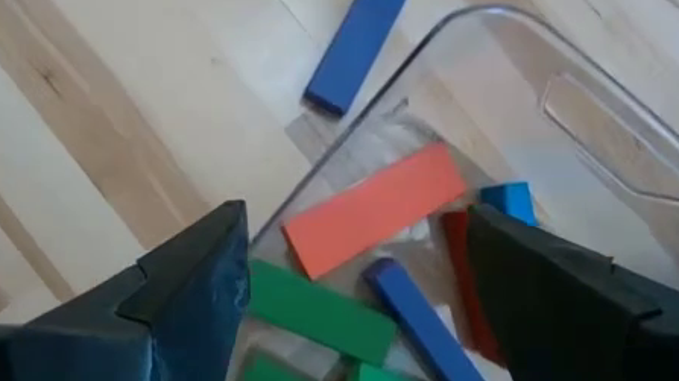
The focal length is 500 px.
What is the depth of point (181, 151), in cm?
24.5
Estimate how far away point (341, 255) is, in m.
0.233
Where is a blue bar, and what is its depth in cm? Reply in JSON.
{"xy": [356, 41], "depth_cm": 25.6}
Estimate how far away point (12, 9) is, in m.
0.242
